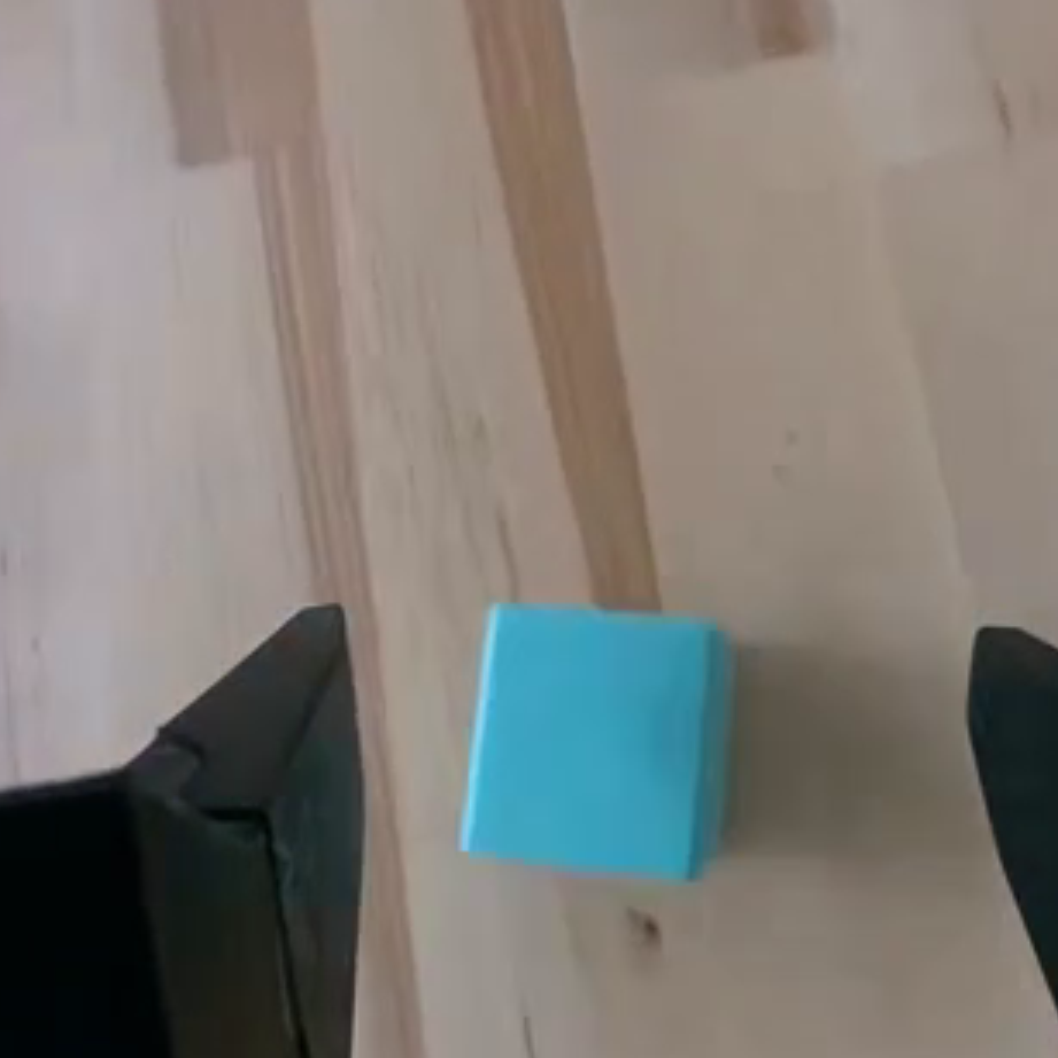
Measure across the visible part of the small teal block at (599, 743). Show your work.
Physical size ≈ 3.1 cm
Opposite edges: (587, 874), (613, 610)
Size in the image = √((613 - 587)² + (874 - 610)²) = 265 px
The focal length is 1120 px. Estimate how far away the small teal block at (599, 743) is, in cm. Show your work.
Depth = focal length · physical size / size in the image = 1120 · 3.1 / 265 = 13.1 cm
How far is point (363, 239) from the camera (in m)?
0.180
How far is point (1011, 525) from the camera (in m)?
0.156
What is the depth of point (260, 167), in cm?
18.5
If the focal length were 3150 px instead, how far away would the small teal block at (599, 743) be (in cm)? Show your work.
Depth = focal length · physical size / size in the image = 3150 · 3.1 / 265 = 36.8 cm
